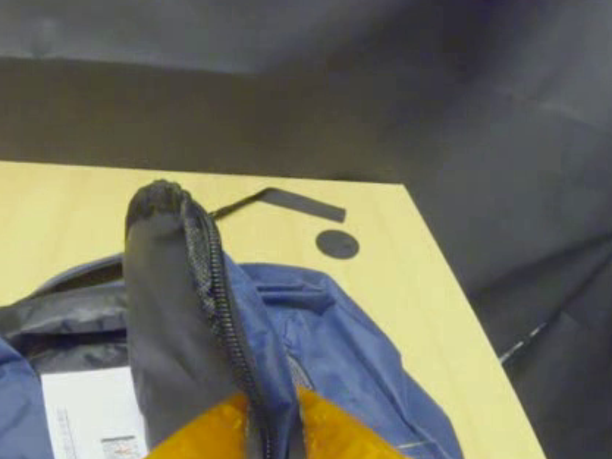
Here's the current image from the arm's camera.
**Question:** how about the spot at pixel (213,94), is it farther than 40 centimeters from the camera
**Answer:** Yes.

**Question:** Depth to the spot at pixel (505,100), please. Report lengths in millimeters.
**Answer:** I'd estimate 595 millimeters.

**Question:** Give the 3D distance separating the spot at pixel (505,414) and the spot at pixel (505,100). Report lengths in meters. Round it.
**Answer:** I get 0.45 meters.

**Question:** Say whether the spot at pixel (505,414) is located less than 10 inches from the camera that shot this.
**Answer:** No.

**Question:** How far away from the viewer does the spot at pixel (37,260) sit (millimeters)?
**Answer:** Depth: 500 millimeters.

